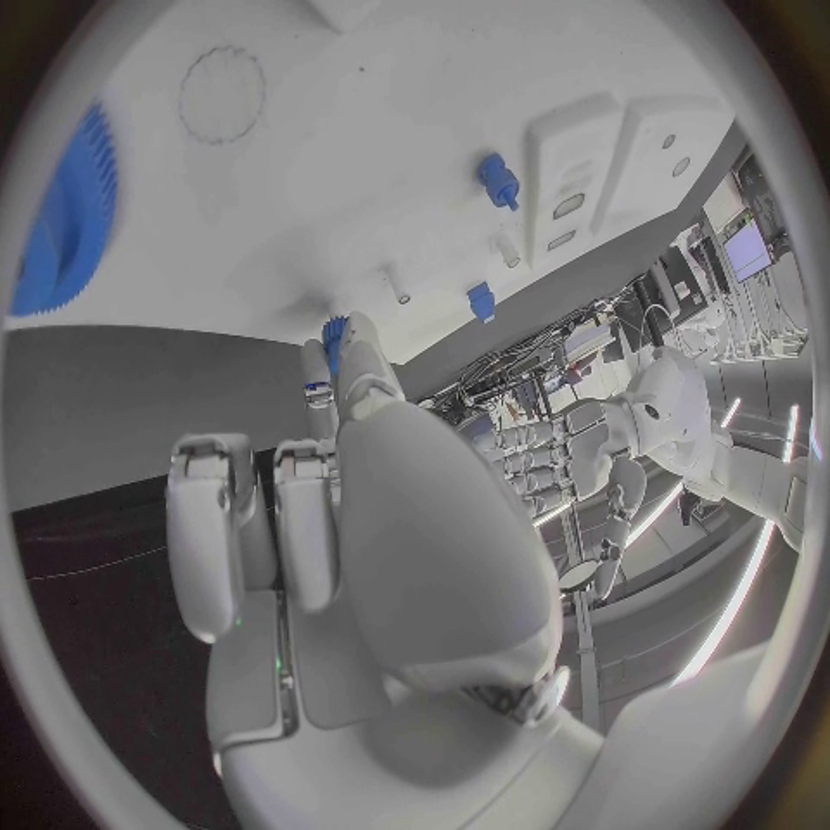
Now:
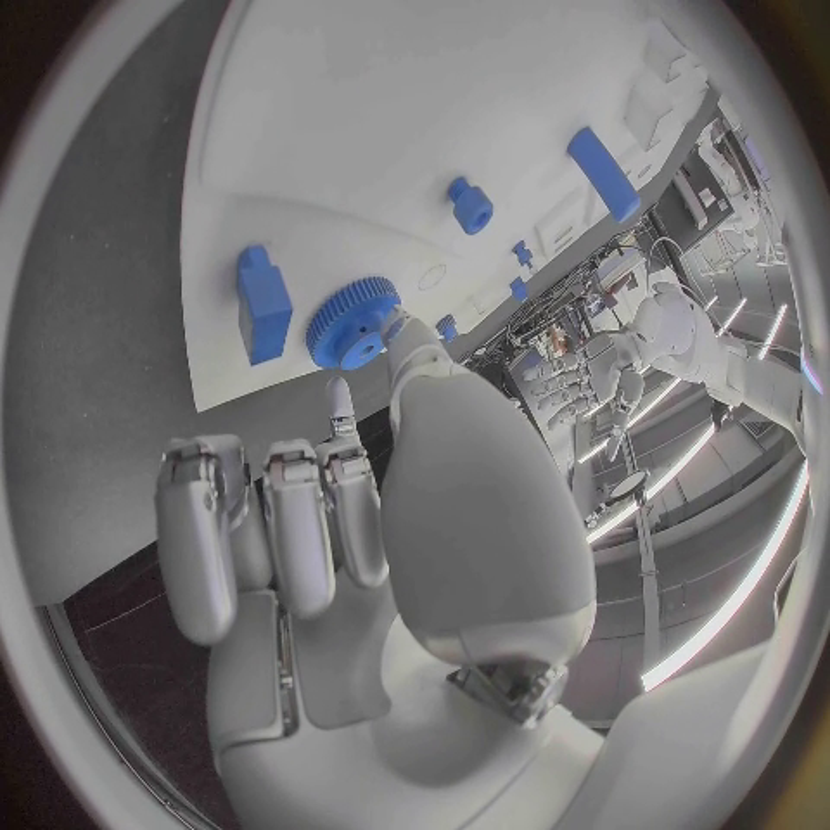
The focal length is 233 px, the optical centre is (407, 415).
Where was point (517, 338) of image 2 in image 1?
[470, 397]
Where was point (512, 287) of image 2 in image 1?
[471, 299]
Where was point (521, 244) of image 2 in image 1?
[498, 166]
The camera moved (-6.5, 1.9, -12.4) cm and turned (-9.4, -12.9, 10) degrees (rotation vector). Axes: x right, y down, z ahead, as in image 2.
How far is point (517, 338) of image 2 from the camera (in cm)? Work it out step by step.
In image 1: (470, 397)
Lens distortion: too large to triangulate
Depth: about 73.7 cm
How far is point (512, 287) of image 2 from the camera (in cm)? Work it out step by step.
In image 1: (471, 299)
Lens distortion: too large to triangulate
Depth: about 27.7 cm
